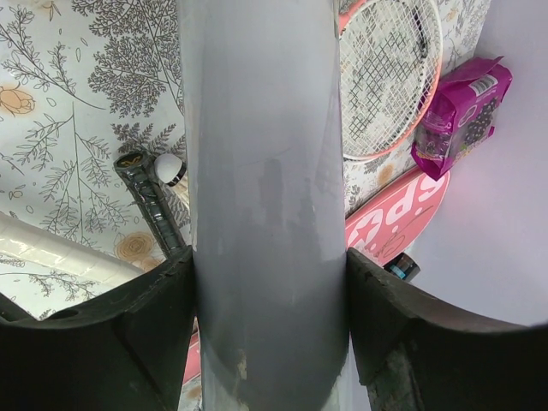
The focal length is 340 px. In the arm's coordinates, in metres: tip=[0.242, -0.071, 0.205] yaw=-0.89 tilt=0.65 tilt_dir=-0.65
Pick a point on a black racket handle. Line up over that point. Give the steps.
Black racket handle: pixel (134, 167)
Spot straight below the gripper: (270, 251)
Offset right in the image ≈ -0.017 m
Offset up in the image ≈ -0.043 m (measured parallel to the ground, though from here the point appears above the landing spot)
Image right, in the arm's axes = (cos(yaw), sin(yaw)) = (cos(-0.89), sin(-0.89)) = (0.629, -0.777)
Image up, in the arm's axes = (-sin(yaw), cos(yaw)) = (0.777, 0.629)
Move = offset right * image right + offset up * image up = -0.017 * (0.629, -0.777) + (-0.043) * (0.777, 0.629) = (-0.044, -0.014) m
Target = tip + move = (0.242, -0.071) + (-0.044, -0.014) = (0.198, -0.085) m
Length of the move = sqrt((-0.044)^2 + (-0.014)^2) = 0.046 m
Lined up to begin with (within 0.02 m)? 0.046 >= 0.02, so no
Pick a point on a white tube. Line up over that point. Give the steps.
White tube: pixel (23, 241)
Spot straight below the gripper: (270, 251)
Offset right in the image ≈ -0.107 m
Offset up in the image ≈ -0.062 m (measured parallel to the ground, though from here the point appears above the landing spot)
Image right, in the arm's axes = (cos(yaw), sin(yaw)) = (cos(-0.89), sin(-0.89)) = (0.629, -0.777)
Image up, in the arm's axes = (-sin(yaw), cos(yaw)) = (0.777, 0.629)
Move = offset right * image right + offset up * image up = -0.107 * (0.629, -0.777) + (-0.062) * (0.777, 0.629) = (-0.115, 0.044) m
Target = tip + move = (0.242, -0.071) + (-0.115, 0.044) = (0.127, -0.027) m
Length of the move = sqrt((-0.115)^2 + 0.044^2) = 0.123 m
Lined up to begin with (within 0.02 m)? 0.123 >= 0.02, so no
